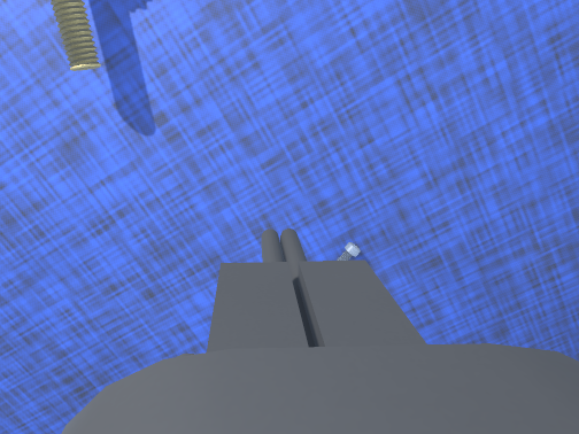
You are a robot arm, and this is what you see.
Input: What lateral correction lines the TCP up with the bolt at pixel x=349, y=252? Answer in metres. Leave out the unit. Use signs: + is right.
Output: +0.056
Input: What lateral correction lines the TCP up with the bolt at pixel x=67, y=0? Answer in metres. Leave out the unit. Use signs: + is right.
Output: -0.098
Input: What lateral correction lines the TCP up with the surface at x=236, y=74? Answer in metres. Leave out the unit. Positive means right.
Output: -0.017
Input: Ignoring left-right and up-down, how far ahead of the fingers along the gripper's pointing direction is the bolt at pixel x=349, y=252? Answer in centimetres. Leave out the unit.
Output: 10.4
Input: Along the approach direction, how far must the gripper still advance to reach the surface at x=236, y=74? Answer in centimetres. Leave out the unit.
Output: 10.8
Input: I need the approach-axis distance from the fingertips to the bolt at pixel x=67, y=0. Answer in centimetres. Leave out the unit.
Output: 8.2
